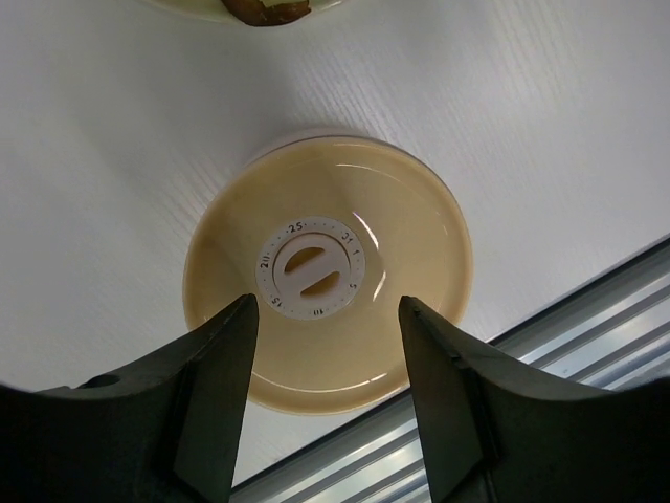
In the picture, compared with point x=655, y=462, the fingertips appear higher.
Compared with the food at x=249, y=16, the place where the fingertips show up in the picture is lower.
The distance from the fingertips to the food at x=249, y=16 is 129 millimetres.
